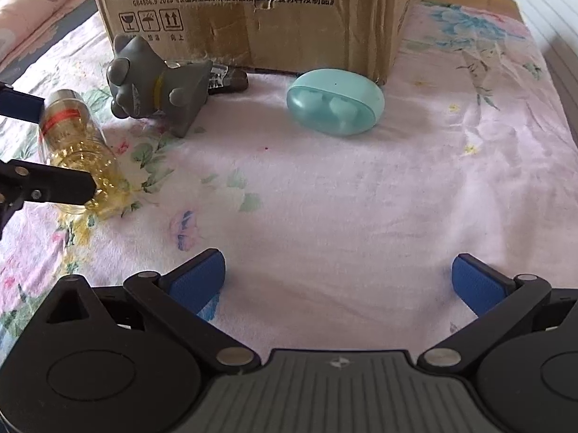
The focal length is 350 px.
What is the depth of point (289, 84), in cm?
23.9
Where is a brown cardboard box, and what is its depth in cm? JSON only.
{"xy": [187, 2], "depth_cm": 21.0}
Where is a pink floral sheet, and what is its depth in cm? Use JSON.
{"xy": [339, 238], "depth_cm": 16.1}
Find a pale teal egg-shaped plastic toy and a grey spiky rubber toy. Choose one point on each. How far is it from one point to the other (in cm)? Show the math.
Pale teal egg-shaped plastic toy: pixel (334, 102), depth ≈ 19.9 cm
Grey spiky rubber toy: pixel (145, 87), depth ≈ 18.4 cm
Gap in the image plane ≈ 11.4 cm
Depth gap = 19.9 − 18.4 = 1.5 cm
Total distance = √(gap in the image plane² + depth gap²) = √(11.4² + 1.5²) = 11.5 cm
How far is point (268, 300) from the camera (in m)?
0.140
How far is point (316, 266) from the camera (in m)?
0.151
